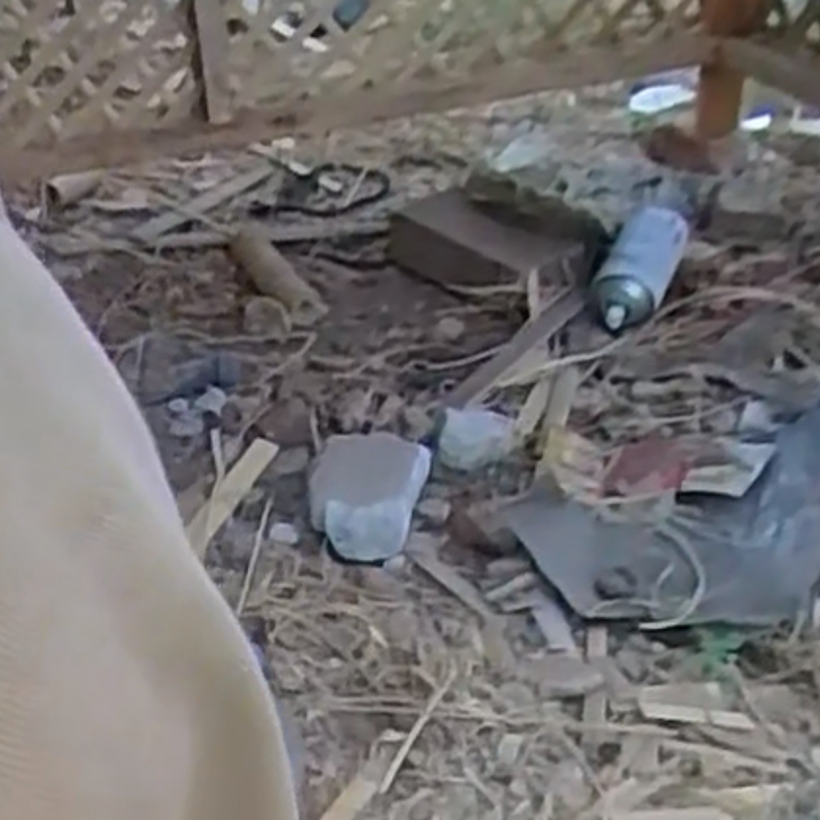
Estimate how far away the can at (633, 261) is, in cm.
126.7
